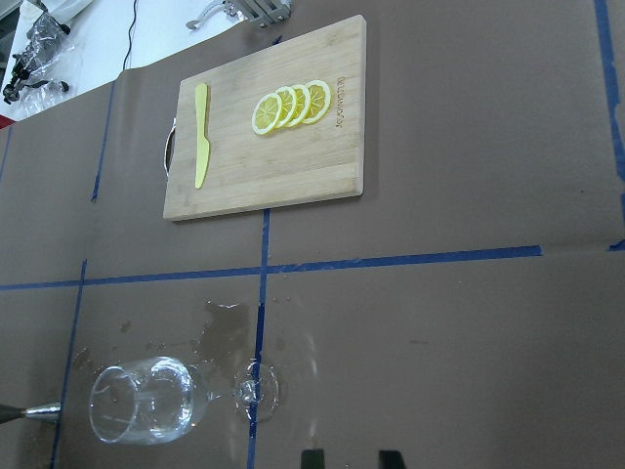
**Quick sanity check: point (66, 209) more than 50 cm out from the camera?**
Yes.

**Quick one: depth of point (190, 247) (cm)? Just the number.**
66

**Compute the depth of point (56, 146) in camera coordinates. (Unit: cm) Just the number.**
95

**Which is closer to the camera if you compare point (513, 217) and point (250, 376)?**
point (513, 217)

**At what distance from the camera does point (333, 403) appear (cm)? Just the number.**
49

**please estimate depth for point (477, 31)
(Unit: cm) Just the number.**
50

